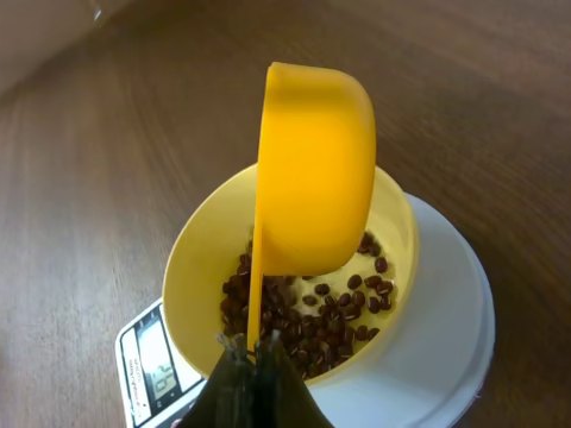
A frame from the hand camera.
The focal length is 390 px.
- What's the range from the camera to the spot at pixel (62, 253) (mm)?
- 373 millimetres
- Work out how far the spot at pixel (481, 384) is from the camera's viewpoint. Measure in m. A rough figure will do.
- 0.18 metres
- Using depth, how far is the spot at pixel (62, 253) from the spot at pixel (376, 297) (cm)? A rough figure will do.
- 33 centimetres
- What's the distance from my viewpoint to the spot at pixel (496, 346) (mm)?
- 198 millimetres
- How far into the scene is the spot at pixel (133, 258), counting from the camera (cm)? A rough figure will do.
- 33 centimetres
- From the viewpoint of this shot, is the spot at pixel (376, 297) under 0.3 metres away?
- yes
